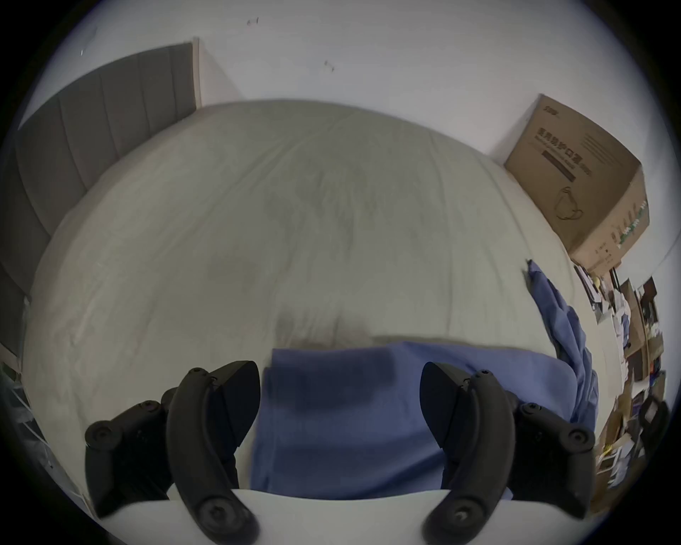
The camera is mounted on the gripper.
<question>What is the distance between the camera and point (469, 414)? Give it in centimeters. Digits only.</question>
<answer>5.1</answer>
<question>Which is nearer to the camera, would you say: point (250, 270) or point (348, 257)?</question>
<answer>point (250, 270)</answer>
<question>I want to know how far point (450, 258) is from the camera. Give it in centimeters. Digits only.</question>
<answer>21.6</answer>
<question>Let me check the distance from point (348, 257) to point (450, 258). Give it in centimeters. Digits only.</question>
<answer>12.5</answer>
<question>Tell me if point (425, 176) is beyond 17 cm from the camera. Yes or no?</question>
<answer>Yes</answer>
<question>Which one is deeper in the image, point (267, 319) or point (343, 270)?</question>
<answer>point (343, 270)</answer>
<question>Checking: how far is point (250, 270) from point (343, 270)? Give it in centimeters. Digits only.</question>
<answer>8.3</answer>
